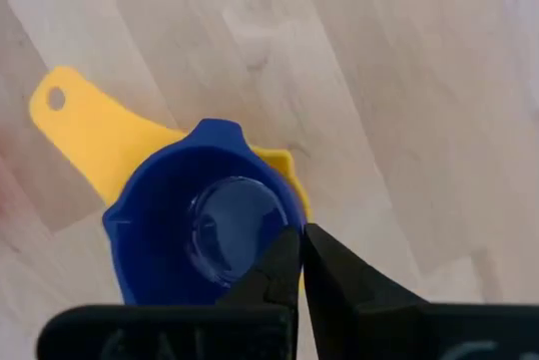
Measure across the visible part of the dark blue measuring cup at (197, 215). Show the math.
True size ≈ 6.7 cm
Edges: (119, 282), (262, 161)
Size in pixels = sqrt((262 - 119)^2 + (282 - 161)^2) = 187 px
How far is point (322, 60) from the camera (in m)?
0.17
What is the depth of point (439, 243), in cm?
19.7
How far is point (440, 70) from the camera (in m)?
0.18
